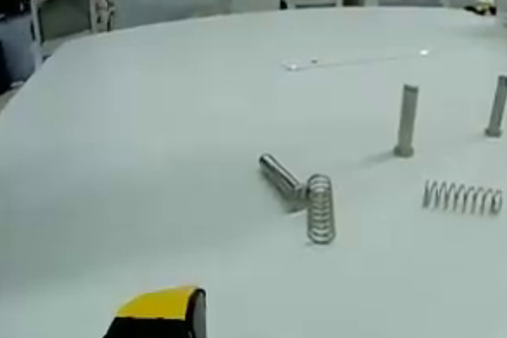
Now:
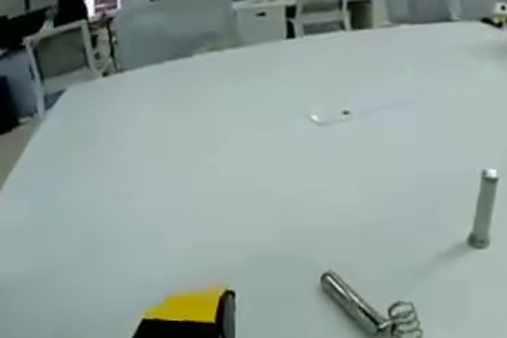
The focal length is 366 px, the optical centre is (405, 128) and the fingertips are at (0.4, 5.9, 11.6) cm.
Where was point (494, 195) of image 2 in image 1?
[415, 104]
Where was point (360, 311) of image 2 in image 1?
[285, 180]
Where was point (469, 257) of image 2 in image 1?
[393, 162]
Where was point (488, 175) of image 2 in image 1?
[409, 85]
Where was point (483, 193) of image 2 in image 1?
[405, 101]
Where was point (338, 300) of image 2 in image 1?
[270, 176]
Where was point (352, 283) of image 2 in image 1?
[282, 163]
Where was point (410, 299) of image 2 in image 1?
[328, 175]
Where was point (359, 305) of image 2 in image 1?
[284, 176]
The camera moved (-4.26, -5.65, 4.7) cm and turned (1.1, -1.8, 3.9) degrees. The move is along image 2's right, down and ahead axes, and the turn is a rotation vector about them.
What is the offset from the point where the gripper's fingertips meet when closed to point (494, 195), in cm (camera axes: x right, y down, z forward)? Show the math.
Same point in image 1: (415, 104)
Lens distortion: small
With the camera's turn undone = (415, 104) rotated by (-1.1, 1.8, -3.9) degrees = (425, 110)
Shift in y = 110 - 195 = -85 px
Pixels from centre = 110 - 128 = -18 px
Depth = (focal length * move down - pixels from centre * move ahead) / shift = (366 * (-5.65) - (-18) * 4.7) / (-85) = (-2067.9 - (-84.6)) / (-85) = -1983.3 / (-85) = 23.3 cm
Right of the camera ~ 5.8 cm
Down from the camera ~ 4.4 cm
From the fingertips = (right, down, depth) - fingertips = (5.8, 4.4, 23.3) - (0.4, 5.9, 11.6) = (5.4, -1.5, 11.7) cm
Is that point where the fingertips would close? no
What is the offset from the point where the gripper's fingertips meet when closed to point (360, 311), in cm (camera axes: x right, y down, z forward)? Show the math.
Same point in image 1: (285, 180)
Lens distortion: too large to triangulate
Depth ~ 18.3 cm
Right of the camera ~ -2.5 cm
Down from the camera ~ 10.1 cm
From the fingertips = (right, down, depth) - fingertips = (-2.5, 10.1, 18.3) - (0.4, 5.9, 11.6) = (-2.9, 4.2, 6.7) cm
Is that point where the fingertips would close? no
